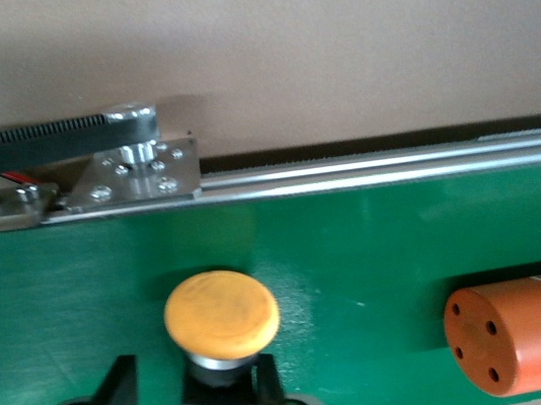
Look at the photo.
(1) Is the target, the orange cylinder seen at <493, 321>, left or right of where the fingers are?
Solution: right
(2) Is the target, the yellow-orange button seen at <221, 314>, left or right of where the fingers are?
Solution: right
